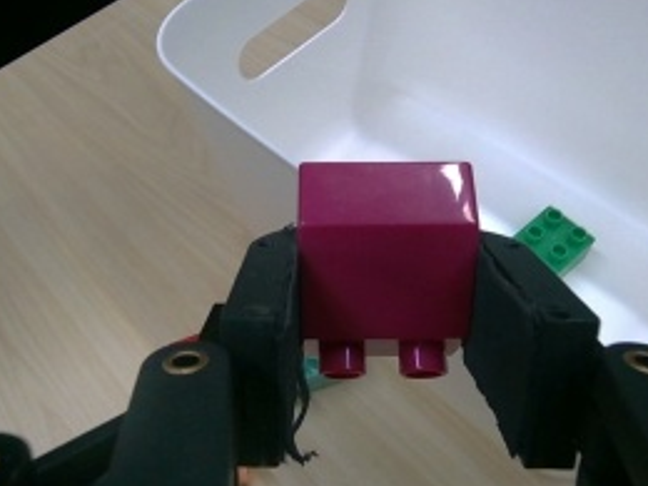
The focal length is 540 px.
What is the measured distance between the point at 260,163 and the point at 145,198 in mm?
197

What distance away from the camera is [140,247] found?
35.6 cm

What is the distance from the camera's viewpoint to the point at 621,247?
30.8cm

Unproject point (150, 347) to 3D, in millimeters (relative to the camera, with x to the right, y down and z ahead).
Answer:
(-100, 61, 317)

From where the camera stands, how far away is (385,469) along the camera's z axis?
0.266 metres

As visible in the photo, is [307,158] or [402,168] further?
[307,158]

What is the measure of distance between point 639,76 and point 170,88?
333 mm

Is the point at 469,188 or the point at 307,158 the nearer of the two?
the point at 469,188

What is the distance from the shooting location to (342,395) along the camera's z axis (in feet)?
0.945

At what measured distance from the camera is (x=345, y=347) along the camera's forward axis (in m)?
0.098

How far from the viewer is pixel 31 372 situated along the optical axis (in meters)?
0.318

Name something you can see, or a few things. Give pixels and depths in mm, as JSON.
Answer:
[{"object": "magenta brick", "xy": [382, 262], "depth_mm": 93}, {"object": "white bin", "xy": [220, 76], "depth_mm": 276}]

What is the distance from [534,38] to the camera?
0.973ft

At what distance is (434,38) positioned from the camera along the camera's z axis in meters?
0.340

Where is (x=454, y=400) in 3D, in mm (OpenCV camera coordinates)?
(62, 74, 256)

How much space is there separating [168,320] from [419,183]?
261 mm

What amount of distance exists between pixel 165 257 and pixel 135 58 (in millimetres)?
213

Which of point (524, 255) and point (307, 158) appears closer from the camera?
point (524, 255)
